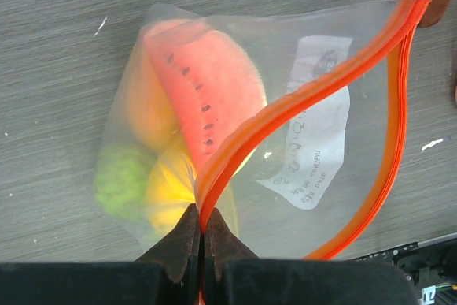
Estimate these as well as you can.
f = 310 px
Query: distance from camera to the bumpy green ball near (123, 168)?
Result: 370 millimetres or so.
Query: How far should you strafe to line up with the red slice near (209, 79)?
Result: 6 millimetres right, approximately.
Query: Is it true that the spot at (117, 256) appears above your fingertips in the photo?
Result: No.
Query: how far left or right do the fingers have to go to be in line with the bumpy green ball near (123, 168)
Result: It's 96 millimetres left.
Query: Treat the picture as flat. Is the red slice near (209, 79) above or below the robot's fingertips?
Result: The red slice near (209, 79) appears above the robot's fingertips in the picture.
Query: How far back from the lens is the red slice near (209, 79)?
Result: Roughly 327 millimetres.
